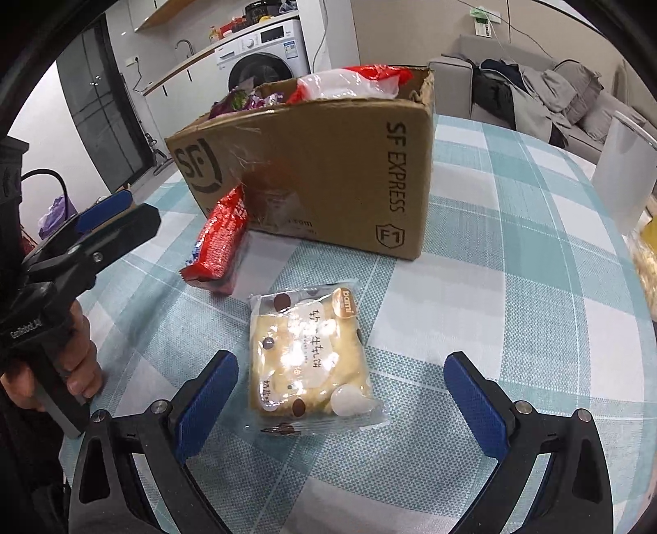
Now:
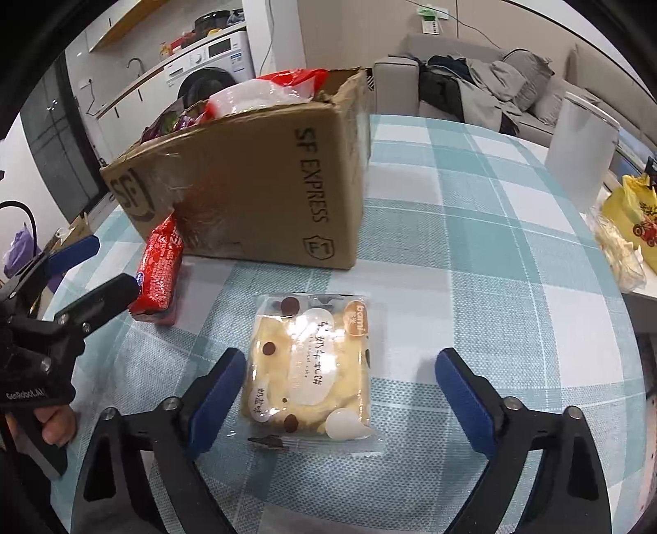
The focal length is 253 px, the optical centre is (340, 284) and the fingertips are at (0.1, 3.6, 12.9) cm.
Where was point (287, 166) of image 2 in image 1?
[373, 155]
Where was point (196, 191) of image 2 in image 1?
[270, 168]
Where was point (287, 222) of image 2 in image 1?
[363, 207]
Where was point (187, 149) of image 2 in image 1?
[267, 126]
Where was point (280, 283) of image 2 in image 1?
[346, 265]
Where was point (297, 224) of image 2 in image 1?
[372, 211]
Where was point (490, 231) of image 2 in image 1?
[541, 241]
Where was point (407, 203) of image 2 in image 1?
[466, 204]
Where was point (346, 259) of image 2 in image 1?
[413, 250]
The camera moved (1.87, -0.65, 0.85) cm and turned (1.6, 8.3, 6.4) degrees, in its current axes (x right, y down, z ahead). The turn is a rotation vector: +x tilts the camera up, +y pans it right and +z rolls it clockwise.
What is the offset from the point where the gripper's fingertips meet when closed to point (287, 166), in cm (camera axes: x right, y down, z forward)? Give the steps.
Same point in image 1: (373, 155)
Lens distortion: too large to triangulate
Depth ≈ 11.4 cm
Right of the camera ≈ -2.6 cm
Down from the camera ≈ -5.9 cm
Offset = (right, down, depth) - fingertips = (-2.6, -5.9, 11.4) - (0.1, 3.6, 12.9) = (-2.7, -9.5, -1.5) cm
Between the fingers? no
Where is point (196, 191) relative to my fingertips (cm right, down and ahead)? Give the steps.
Same point in image 1: (270, 168)
Lens distortion: too large to triangulate
Depth ≈ 13.6 cm
Right of the camera ≈ -9.3 cm
Down from the camera ≈ -6.0 cm
Offset = (right, down, depth) - fingertips = (-9.3, -6.0, 13.6) - (0.1, 3.6, 12.9) = (-9.4, -9.6, 0.7) cm
Between the fingers? no
